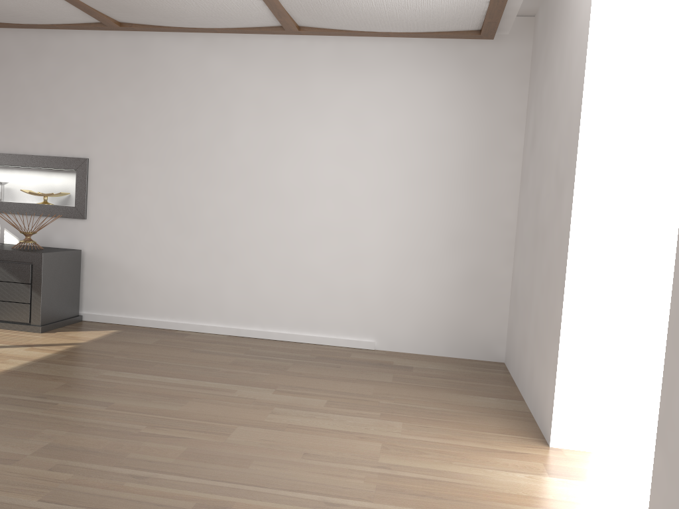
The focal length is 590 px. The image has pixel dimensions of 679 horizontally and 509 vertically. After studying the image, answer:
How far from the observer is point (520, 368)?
3.78 metres

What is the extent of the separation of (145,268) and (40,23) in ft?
6.75

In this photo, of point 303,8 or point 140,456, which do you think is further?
point 303,8

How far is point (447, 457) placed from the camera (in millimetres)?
2617

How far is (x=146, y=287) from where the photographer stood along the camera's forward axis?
4.91 metres

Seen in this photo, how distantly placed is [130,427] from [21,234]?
3.09m

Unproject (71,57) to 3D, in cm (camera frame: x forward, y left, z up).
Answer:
(489, 223, 164)

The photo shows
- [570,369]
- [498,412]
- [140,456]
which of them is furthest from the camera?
[498,412]

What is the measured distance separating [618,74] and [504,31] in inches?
63.6

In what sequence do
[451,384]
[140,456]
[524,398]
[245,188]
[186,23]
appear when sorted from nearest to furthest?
1. [140,456]
2. [524,398]
3. [451,384]
4. [186,23]
5. [245,188]

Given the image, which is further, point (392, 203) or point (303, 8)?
point (392, 203)

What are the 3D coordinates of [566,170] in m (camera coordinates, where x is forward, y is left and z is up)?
(2.93, -1.13, 0.42)

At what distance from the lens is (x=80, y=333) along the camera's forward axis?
4.53 m

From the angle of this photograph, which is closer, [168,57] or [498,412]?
[498,412]

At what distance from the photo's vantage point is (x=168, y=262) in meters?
4.86

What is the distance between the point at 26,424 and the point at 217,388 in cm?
101

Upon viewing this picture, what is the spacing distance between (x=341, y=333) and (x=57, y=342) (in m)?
2.09

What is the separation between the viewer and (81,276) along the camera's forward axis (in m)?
4.99

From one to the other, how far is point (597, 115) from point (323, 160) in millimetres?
2321

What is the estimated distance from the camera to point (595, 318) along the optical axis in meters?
2.76

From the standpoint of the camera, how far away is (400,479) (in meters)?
2.37

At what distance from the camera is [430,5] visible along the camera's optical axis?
3.53 meters

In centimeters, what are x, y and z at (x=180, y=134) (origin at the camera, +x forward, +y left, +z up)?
(479, 129, 97)
